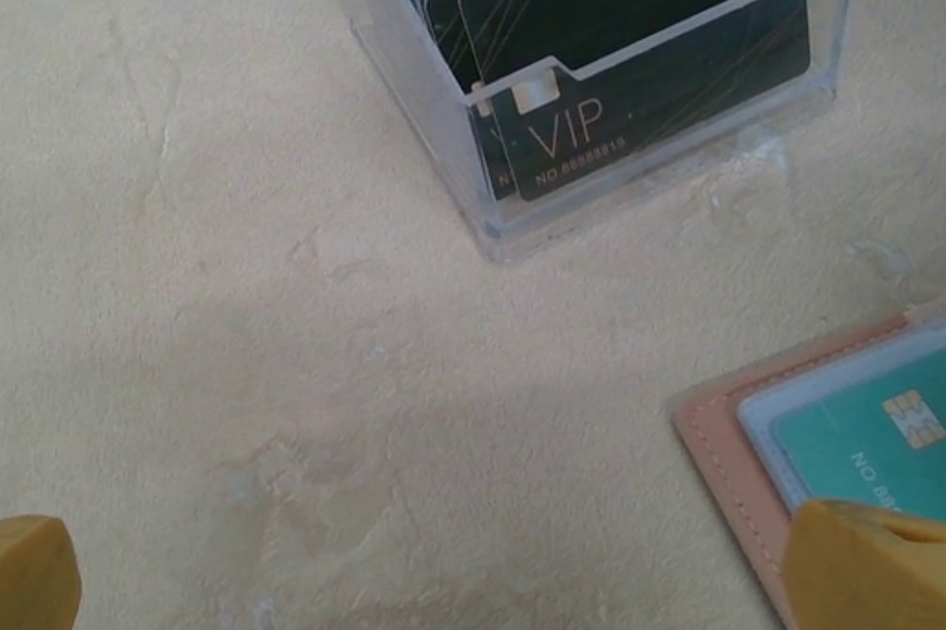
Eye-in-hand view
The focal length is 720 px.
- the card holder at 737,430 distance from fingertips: 9.8 cm
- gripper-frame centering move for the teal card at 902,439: 10.1 cm right / 2.4 cm down
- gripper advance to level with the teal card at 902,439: 5.0 cm
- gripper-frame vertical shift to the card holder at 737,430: 3.0 cm down
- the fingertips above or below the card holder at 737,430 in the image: below
